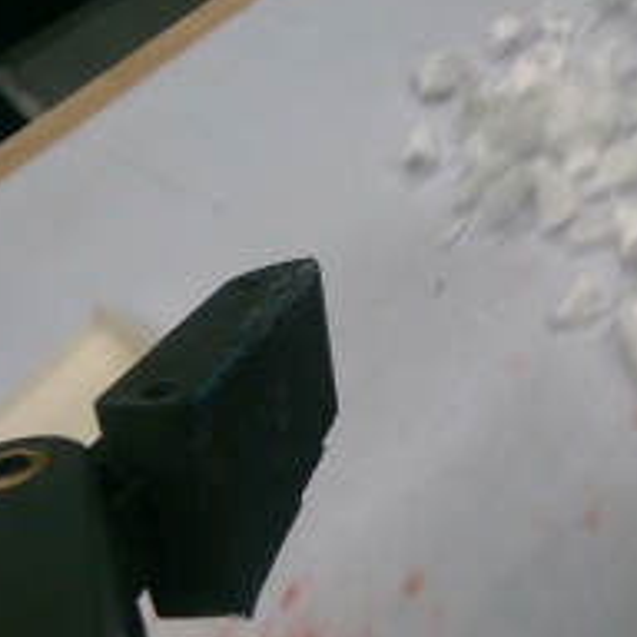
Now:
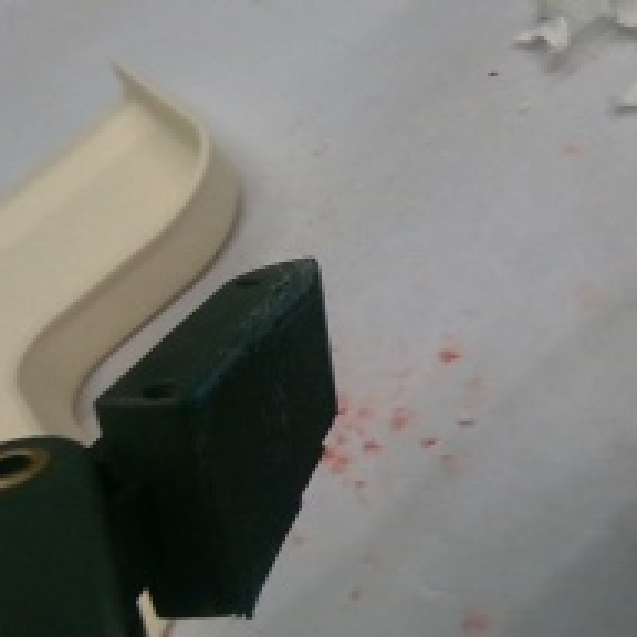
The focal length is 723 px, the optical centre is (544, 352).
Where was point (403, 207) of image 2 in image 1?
[361, 428]
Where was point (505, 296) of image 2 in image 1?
[461, 521]
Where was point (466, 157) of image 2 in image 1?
[417, 375]
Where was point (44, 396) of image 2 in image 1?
out of view
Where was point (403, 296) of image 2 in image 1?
[366, 524]
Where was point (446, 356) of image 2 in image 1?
[409, 587]
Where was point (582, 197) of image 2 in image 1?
[526, 414]
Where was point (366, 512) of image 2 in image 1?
out of view
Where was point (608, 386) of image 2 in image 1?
[561, 613]
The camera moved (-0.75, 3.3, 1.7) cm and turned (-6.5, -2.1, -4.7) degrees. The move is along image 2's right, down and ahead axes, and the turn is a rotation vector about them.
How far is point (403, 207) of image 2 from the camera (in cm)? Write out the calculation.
Same point in image 1: (361, 428)
Lens distortion: small
With the camera's turn undone = (361, 428) rotated by (6.5, 2.1, 4.7) degrees = (387, 332)
Shift in y = 332 − 207 = 125 px
Pixels from centre = 332 − 352 = -20 px
Depth = (focal length × move down − pixels from centre × move ahead) ÷ shift = (723 × 3.3 − (-20) × 1.7) ÷ 125 = (2385.9 − (-34)) ÷ 125 = 2419.9 ÷ 125 = 19.4 cm
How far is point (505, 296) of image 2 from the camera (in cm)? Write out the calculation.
Same point in image 1: (461, 521)
Lens distortion: small
With the camera's turn undone = (461, 521) rotated by (6.5, 2.1, 4.7) degrees = (479, 430)
Shift in y = 430 − 296 = 134 px
Pixels from centre = 430 − 352 = 78 px
Depth = (focal length × move down − pixels from centre × move ahead) ÷ shift = (723 × 3.3 − 78 × 1.7) ÷ 134 = (2385.9 − 132.6) ÷ 134 = 2253.3 ÷ 134 = 16.8 cm
